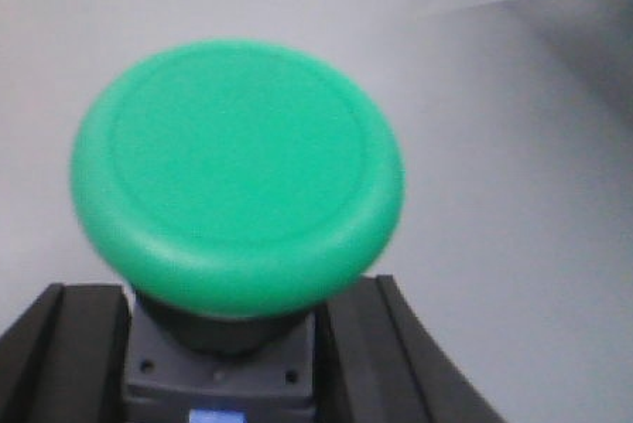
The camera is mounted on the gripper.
Q1. Can I get the width of the green button at pixel 238,170? Tell me briefly.
A1. The green button at pixel 238,170 is approximately 3.9 cm in width.

